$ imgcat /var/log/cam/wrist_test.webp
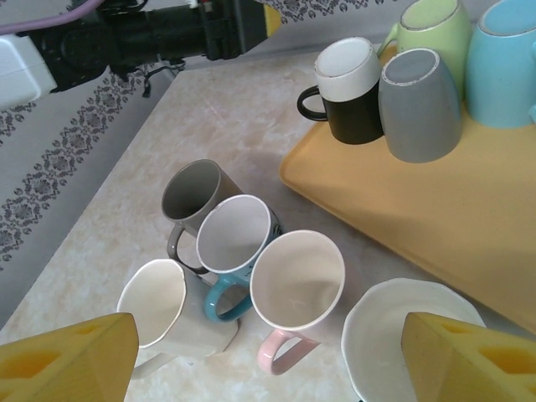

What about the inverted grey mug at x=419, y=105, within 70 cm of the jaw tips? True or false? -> true
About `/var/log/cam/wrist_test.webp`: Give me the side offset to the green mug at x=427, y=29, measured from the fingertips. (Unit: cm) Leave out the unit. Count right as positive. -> +16.1
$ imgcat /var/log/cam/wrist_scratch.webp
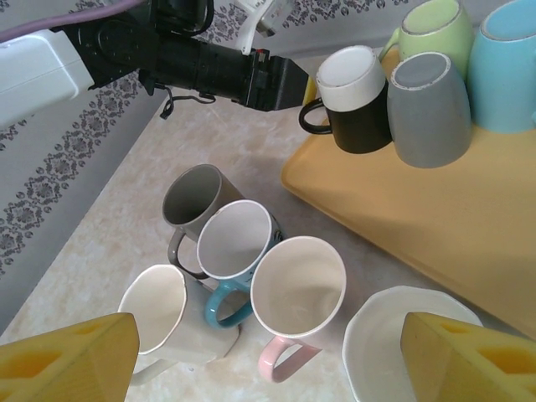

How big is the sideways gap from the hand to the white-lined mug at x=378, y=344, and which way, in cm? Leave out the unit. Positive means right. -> +7.2
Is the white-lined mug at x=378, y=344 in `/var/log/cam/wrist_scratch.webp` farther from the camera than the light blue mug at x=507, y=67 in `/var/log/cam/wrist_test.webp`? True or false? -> false
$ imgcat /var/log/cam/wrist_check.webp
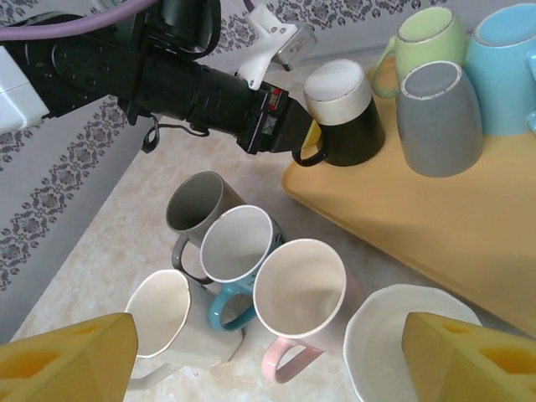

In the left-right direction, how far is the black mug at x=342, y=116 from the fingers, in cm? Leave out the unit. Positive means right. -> +8.1
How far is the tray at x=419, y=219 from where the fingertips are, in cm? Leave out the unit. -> 30.0
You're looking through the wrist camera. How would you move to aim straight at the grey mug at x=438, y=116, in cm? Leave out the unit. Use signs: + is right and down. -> +15.7, -1.4
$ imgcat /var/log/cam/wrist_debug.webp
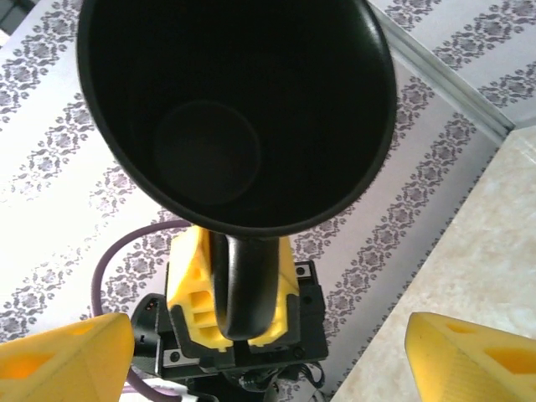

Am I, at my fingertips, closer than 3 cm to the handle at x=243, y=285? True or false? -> true
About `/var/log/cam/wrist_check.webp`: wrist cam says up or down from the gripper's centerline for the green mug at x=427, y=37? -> up
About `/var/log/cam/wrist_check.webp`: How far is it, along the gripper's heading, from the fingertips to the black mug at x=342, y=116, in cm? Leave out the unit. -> 29.4
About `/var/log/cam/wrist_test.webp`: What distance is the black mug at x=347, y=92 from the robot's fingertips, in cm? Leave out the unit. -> 33.0
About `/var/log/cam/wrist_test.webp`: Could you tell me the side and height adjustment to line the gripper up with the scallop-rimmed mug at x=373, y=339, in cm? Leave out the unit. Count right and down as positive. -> +6.9, +10.0
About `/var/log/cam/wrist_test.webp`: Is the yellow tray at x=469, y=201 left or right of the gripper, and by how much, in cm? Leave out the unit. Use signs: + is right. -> +20.0
